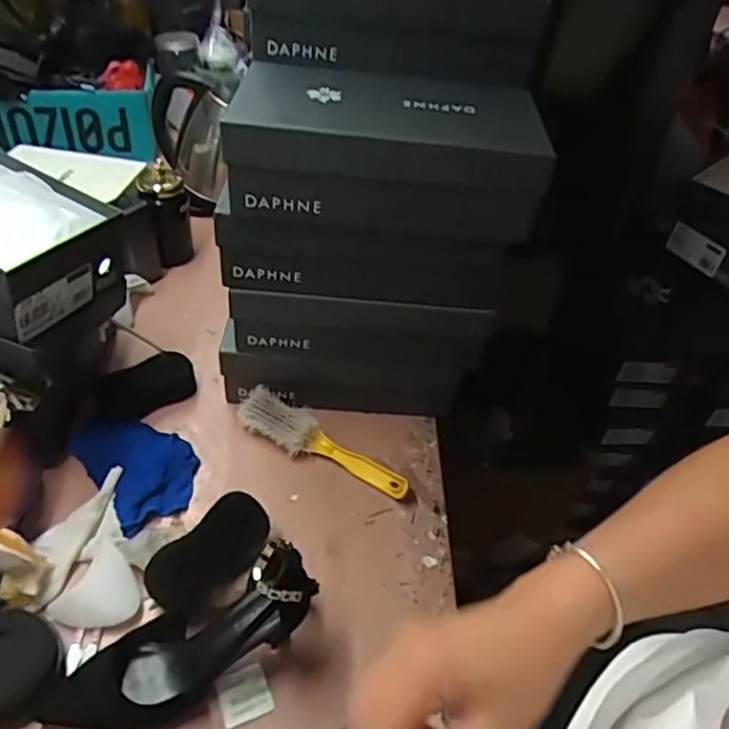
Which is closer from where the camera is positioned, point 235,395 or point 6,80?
point 235,395

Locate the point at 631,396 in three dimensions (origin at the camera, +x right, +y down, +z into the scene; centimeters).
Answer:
(49.4, 5.9, 115.2)

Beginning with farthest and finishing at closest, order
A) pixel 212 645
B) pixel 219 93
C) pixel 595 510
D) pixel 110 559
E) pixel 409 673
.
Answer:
pixel 595 510
pixel 219 93
pixel 110 559
pixel 212 645
pixel 409 673

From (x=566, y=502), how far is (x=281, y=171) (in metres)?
1.062

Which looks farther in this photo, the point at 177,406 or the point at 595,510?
the point at 595,510

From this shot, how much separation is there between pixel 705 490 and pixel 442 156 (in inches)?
13.68

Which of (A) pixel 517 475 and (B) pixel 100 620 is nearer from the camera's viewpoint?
(B) pixel 100 620

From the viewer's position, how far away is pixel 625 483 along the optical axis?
1.333 m

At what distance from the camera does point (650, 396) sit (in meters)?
1.138

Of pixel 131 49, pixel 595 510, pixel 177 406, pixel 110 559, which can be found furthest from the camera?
pixel 595 510

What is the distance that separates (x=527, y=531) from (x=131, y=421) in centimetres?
92.8

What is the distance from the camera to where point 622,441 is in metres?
1.235

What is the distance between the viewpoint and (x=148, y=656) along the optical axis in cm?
56.2

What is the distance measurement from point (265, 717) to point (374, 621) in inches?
5.31

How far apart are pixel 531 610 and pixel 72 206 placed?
616 millimetres

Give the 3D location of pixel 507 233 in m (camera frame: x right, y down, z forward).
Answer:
(0.143, -0.131, 0.622)

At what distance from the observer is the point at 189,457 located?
721mm

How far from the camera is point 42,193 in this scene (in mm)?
678

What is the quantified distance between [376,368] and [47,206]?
16.16 inches

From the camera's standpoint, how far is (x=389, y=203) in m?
0.601

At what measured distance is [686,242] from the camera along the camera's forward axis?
3.402 feet

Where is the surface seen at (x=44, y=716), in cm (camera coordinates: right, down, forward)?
(-26.7, 29.3, 51.9)

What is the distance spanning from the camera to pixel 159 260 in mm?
955
